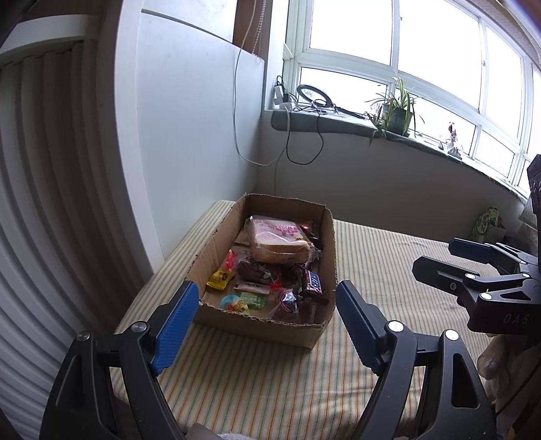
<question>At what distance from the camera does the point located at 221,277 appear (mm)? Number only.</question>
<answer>289</answer>
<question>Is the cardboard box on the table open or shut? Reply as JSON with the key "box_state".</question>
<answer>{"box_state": "open"}</answer>
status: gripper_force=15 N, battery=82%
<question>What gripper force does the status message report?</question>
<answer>The reported gripper force is 15 N.</answer>
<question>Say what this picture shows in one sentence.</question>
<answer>An open cardboard box filled with packaged items sits on a striped wood-look table by a window, with dark gripper parts in the foreground.</answer>
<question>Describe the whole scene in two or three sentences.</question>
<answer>A cardboard box holding various wrapped packages stands on a light, striped table, with dark gripper fingers reaching in from the bottom and right. Behind it are a pale partition, a grey wall and a wide bright window with a plant and some cables on the sill. A ridged grey surface runs down the left side.</answer>
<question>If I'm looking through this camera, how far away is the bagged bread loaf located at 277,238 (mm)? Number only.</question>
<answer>305</answer>
